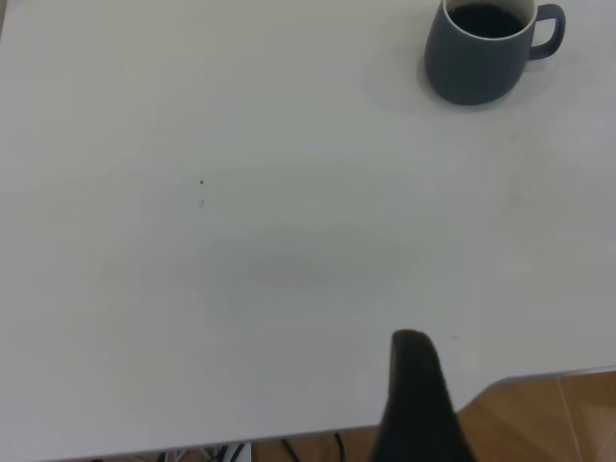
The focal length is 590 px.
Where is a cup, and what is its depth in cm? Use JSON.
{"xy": [481, 63], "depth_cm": 52.1}
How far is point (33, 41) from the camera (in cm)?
66.1
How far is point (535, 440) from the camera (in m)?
1.32
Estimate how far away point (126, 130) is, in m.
0.60
